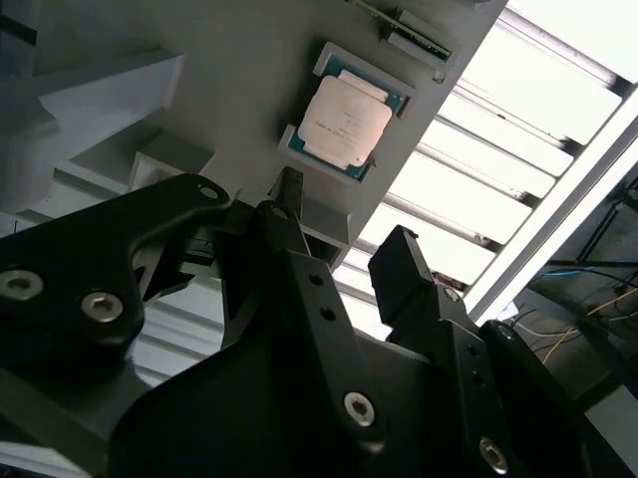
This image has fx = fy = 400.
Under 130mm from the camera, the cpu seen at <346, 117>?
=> no
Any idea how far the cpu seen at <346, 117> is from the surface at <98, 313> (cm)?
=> Close to 17.9cm.
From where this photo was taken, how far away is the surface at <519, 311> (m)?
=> It's 1.329m away.
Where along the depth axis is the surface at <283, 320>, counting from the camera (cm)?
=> It's roughly 8.0cm from the lens.
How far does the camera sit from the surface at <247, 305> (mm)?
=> Around 100mm.
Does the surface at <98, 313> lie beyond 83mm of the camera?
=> no
